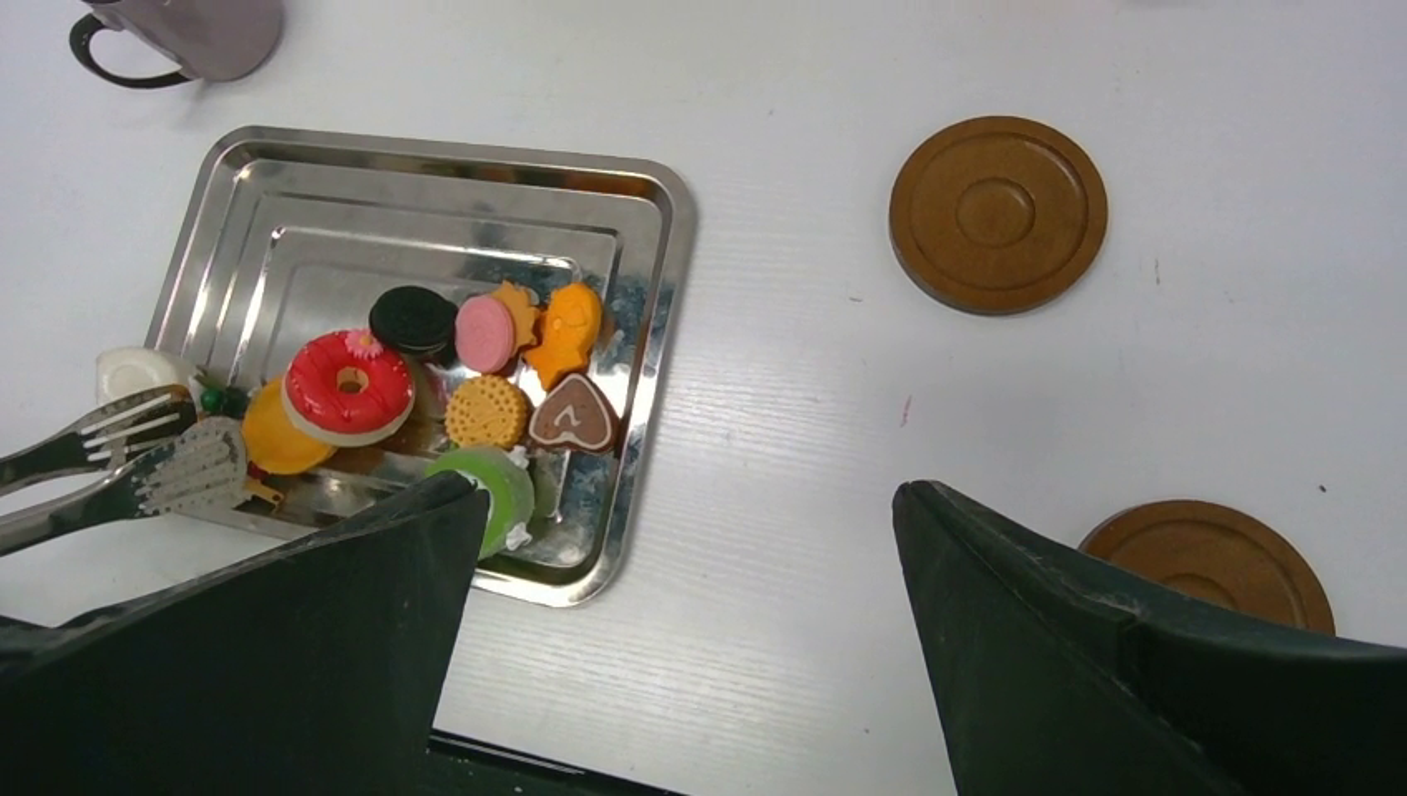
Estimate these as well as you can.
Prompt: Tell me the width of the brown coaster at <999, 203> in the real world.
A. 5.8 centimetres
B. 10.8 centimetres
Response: B

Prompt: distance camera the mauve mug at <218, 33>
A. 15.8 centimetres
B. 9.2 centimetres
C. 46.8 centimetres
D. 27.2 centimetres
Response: C

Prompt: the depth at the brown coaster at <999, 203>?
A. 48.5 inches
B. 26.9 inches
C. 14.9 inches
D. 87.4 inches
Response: C

